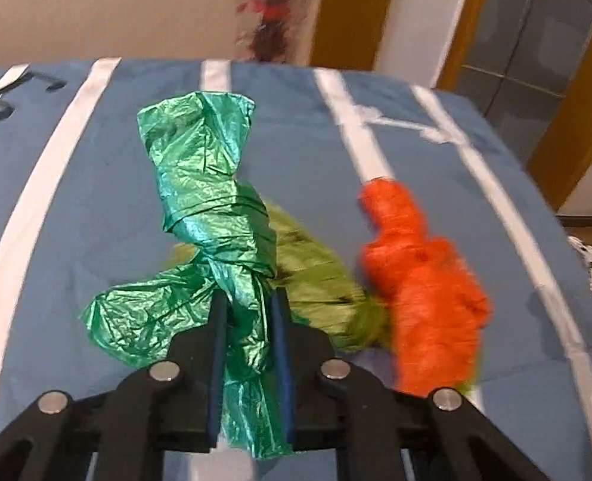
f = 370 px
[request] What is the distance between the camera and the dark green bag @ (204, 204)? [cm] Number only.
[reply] 12.6
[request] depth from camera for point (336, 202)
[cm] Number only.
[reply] 26.6
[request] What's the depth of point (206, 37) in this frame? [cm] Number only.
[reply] 70.2
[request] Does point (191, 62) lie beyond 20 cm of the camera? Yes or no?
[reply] yes
